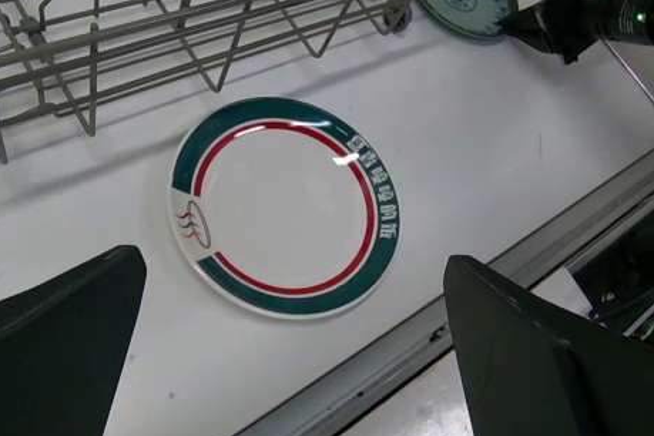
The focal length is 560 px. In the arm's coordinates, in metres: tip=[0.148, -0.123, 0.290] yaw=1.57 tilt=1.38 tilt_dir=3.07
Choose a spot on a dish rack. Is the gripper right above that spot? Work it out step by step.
Dish rack: pixel (2, 22)
Spot straight below the gripper: (168, 401)
Offset right in the image ≈ -0.159 m
Offset up in the image ≈ 0.248 m
Image right, in the arm's axes = (cos(yaw), sin(yaw)) = (cos(1.57), sin(1.57)) = (0.001, 1.000)
Image up, in the arm's axes = (-sin(yaw), cos(yaw)) = (-1.000, 0.001)
Move = offset right · image right + offset up · image up = -0.159 · (0.001, 1.000) + 0.248 · (-1.000, 0.001) = (-0.248, -0.159) m
Target = tip + move = (0.148, -0.123) + (-0.248, -0.159) = (-0.100, -0.282) m
Distance to move = √((-0.248)² + (-0.159)²) = 0.295 m
Lined up (within 0.02 m)? 0.295 ≥ 0.02, so no
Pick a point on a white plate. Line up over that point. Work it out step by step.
White plate: pixel (282, 214)
Spot straight below the gripper: (168, 401)
Offset right in the image ≈ 0.074 m
Offset up in the image ≈ 0.153 m
Image right, in the arm's axes = (cos(yaw), sin(yaw)) = (cos(1.57), sin(1.57)) = (0.001, 1.000)
Image up, in the arm's axes = (-sin(yaw), cos(yaw)) = (-1.000, 0.001)
Move = offset right · image right + offset up · image up = 0.074 · (0.001, 1.000) + 0.153 · (-1.000, 0.001) = (-0.153, 0.074) m
Target = tip + move = (0.148, -0.123) + (-0.153, 0.074) = (-0.005, -0.049) m
Distance to move = √((-0.153)² + 0.074²) = 0.170 m
Lined up already (within 0.02 m)? 0.170 ≥ 0.02, so no
